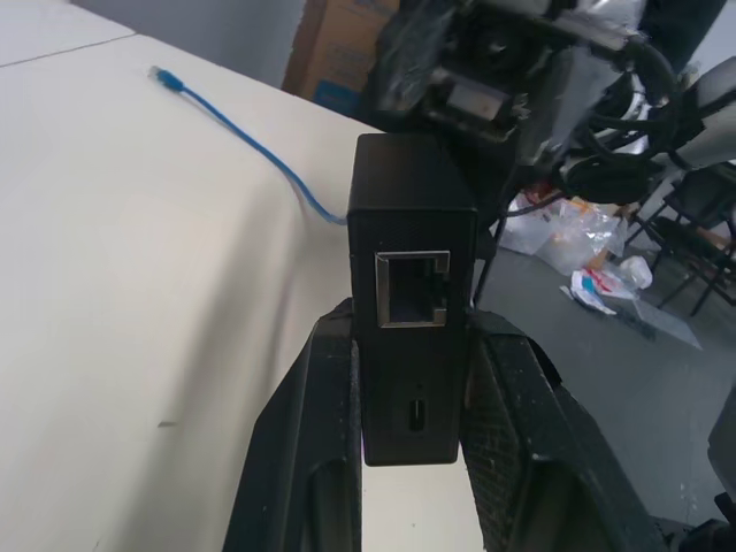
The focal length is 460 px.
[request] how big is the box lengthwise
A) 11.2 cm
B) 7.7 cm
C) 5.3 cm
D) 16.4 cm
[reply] B) 7.7 cm
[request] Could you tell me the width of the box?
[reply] 2.0 cm
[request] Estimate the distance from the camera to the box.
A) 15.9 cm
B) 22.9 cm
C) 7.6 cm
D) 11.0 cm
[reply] C) 7.6 cm
